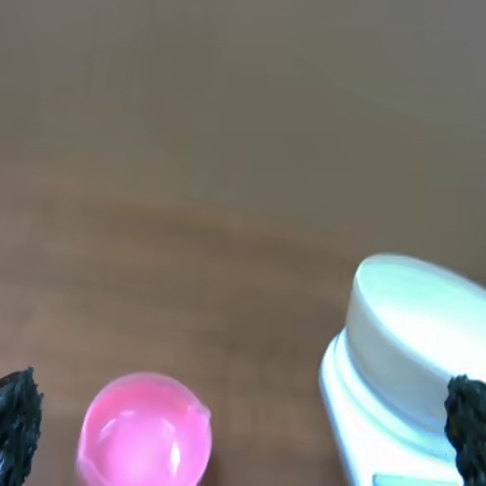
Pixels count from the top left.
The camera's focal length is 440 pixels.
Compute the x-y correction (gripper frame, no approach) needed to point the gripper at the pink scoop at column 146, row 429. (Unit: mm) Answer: Left 66 mm, down 150 mm.
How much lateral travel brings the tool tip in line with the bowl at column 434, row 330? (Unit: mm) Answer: Right 169 mm.
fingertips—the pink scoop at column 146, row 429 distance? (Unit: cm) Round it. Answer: Approximately 20 cm.
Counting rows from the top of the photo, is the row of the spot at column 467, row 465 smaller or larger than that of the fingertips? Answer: Larger.
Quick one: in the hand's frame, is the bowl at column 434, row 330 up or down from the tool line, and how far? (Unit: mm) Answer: Down 179 mm.
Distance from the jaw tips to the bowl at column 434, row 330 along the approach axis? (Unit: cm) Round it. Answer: Approximately 26 cm.
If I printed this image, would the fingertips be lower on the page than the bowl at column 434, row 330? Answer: Yes.
